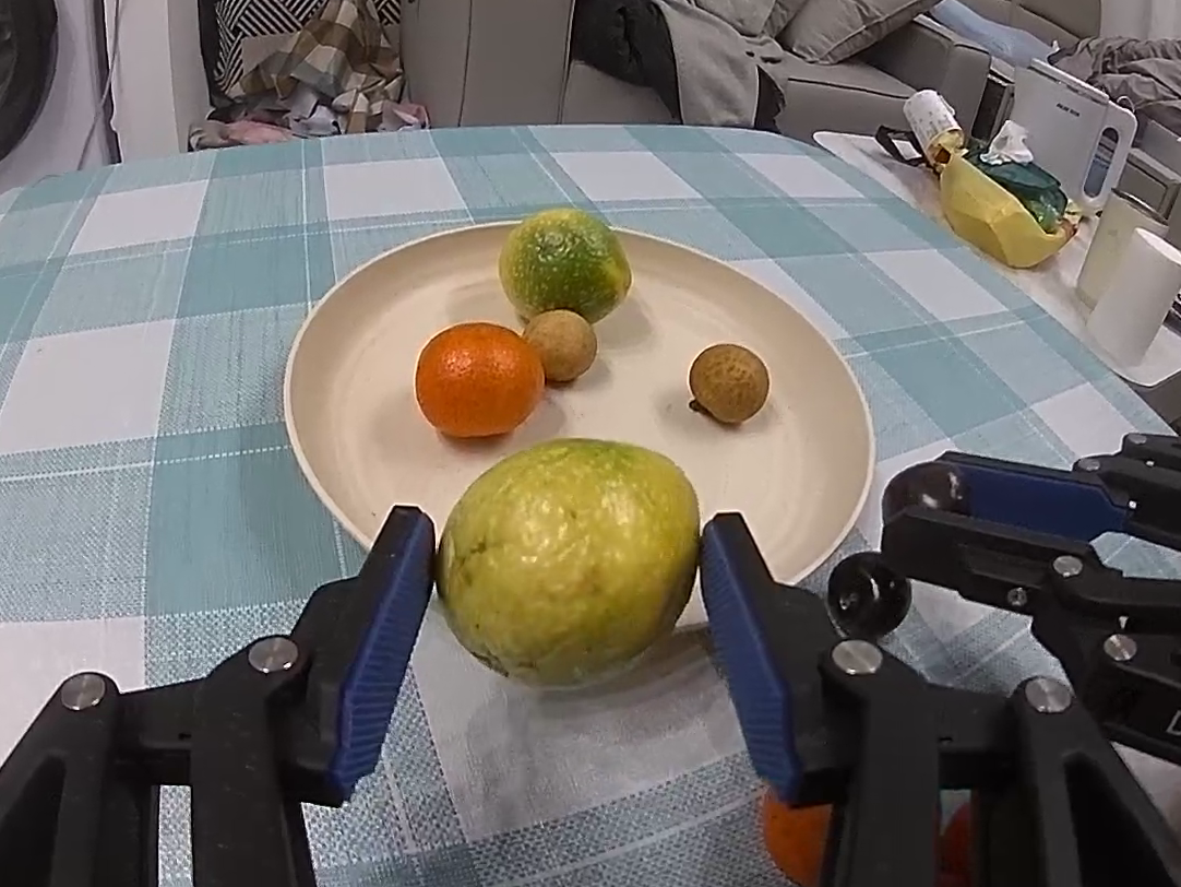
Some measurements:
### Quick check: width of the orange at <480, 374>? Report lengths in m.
approximately 0.04 m

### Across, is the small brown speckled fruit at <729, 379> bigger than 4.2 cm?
no

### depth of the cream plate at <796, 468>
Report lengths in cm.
approximately 24 cm

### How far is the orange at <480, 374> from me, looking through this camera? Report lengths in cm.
approximately 22 cm

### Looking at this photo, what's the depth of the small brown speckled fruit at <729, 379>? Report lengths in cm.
approximately 25 cm

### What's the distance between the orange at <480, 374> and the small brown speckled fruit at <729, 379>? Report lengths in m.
approximately 0.09 m

